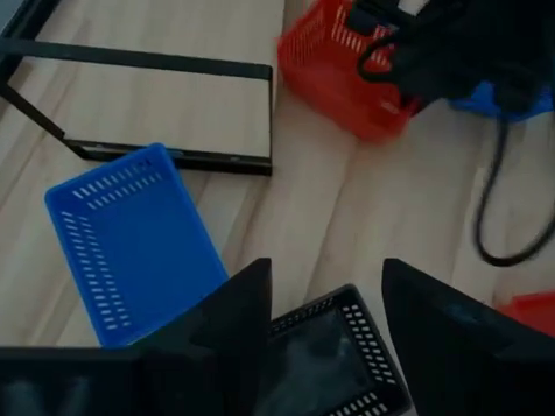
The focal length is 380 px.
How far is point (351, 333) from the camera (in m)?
0.34
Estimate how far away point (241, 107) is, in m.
0.36
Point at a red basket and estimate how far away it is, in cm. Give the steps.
Position in the image: (321, 47)
Opposite edges: (295, 24), (411, 115)
Size in the image = sqrt((411 - 295)^2 + (115 - 24)^2) = 147 px
Real size ≈ 15.0 cm
Depth = focal length * real size / size in the image = 380 * 15.0 / 147 = 38.8 cm
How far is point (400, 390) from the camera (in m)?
0.31
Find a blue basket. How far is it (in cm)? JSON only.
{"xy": [145, 262], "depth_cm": 36.2}
